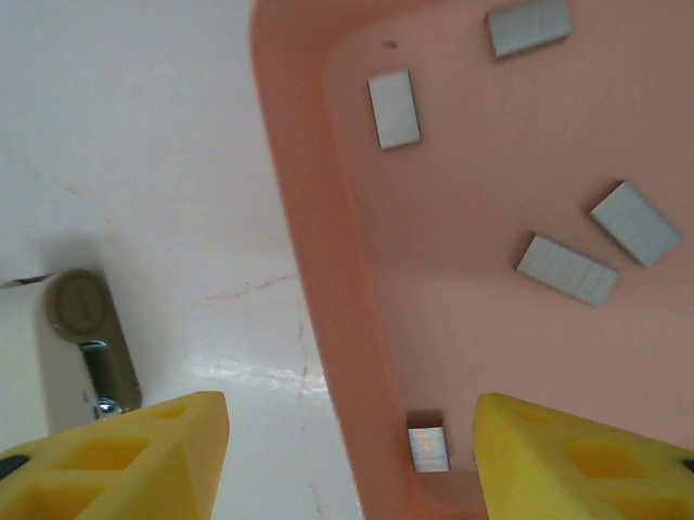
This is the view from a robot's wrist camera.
How far does the camera sit from the grey stapler @ [92, 336] in cm? Leave out the unit.
Answer: 15.0
Along the approach direction, how far must the gripper still advance to reach the shallow pink tray @ [325, 325] in cm? Leave out the unit.
Answer: 1.6
Which side of the fingers is the grey stapler @ [92, 336] on, and how far over in cm? Leave out the unit. Use signs: + is left.
Answer: +9.2
In the wrist cam view, is the shallow pink tray @ [325, 325] up or down from where the gripper points, and by how much in cm? Leave out the unit. Use signs: + is down.
Answer: -1.2
